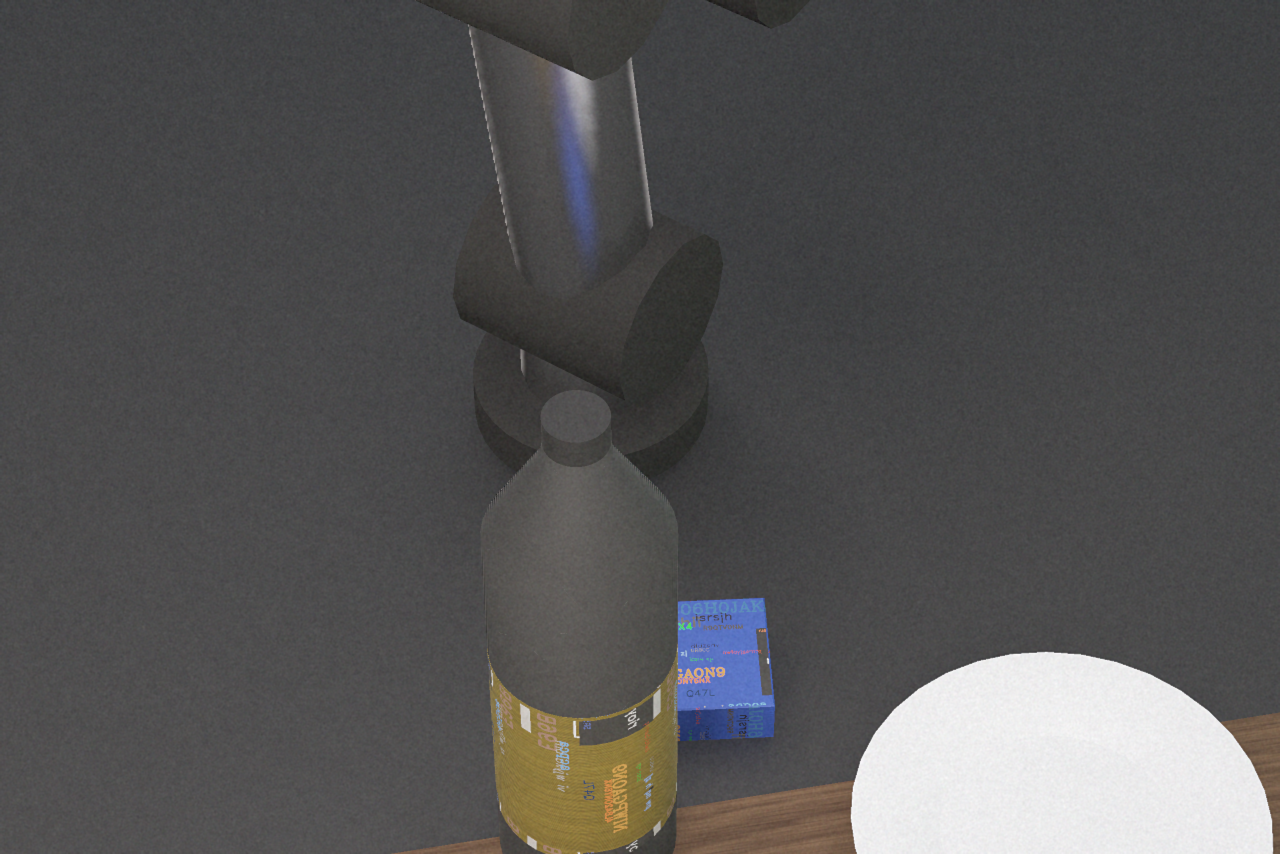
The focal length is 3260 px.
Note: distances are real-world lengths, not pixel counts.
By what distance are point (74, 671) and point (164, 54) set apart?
47.5cm

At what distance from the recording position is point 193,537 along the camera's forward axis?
1746 mm

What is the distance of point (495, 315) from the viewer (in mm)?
1713

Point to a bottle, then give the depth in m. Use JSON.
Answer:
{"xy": [582, 644], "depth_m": 1.432}

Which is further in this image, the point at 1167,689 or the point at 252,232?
the point at 252,232

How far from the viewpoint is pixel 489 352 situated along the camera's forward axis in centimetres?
178.7

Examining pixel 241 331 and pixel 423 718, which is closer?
pixel 423 718

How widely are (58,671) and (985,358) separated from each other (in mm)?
541

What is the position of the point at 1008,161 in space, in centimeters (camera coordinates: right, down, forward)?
(21.9, -15.8, 193.6)

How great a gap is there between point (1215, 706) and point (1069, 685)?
3.03 inches

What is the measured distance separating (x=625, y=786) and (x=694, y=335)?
0.315 metres

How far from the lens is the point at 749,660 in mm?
1655

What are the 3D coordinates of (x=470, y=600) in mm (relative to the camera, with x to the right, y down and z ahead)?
(-89, 91, 1717)

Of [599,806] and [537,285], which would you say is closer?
[599,806]

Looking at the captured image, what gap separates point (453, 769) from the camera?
1645 millimetres

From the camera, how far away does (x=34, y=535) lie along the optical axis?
1748 millimetres

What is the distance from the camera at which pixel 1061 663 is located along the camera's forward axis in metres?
1.668

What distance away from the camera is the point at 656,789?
1542 mm
